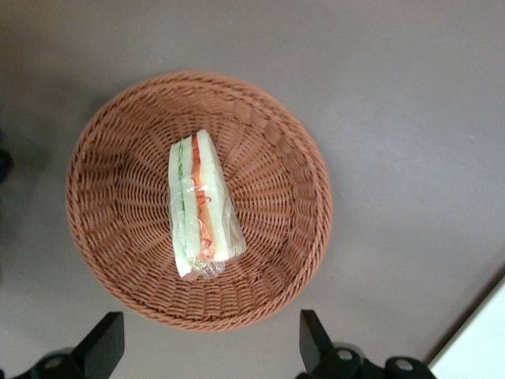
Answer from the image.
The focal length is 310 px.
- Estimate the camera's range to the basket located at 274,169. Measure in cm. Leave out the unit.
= 35.9
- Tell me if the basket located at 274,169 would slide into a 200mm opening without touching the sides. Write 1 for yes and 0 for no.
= 0
